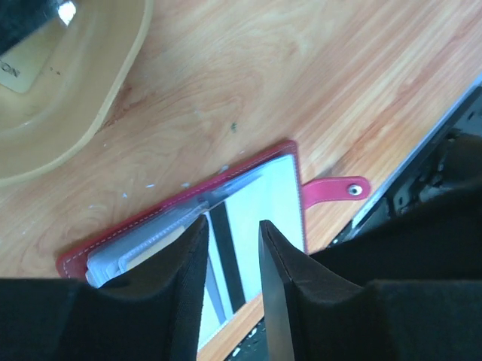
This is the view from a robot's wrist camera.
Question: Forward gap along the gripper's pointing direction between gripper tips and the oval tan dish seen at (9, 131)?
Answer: 0.5 inches

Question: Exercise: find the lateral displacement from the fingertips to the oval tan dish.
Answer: 3.4 inches to the left

